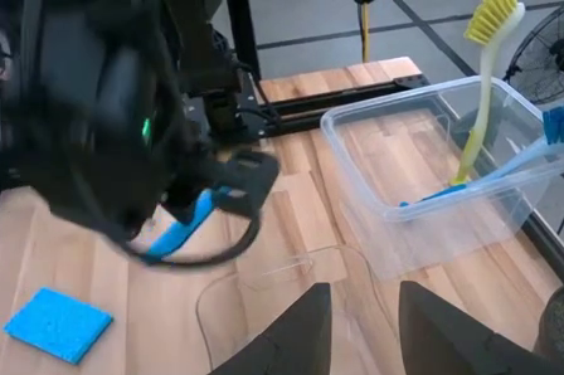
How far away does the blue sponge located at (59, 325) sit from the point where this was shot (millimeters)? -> The z-distance from the camera to the blue sponge located at (59, 325) is 463 millimeters.
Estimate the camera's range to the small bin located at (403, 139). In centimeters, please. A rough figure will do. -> The small bin located at (403, 139) sits 69 centimeters from the camera.
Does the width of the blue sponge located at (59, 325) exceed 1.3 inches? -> Yes.
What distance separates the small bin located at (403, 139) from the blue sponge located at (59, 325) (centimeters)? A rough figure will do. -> The distance separating the small bin located at (403, 139) and the blue sponge located at (59, 325) is roughly 56 centimeters.
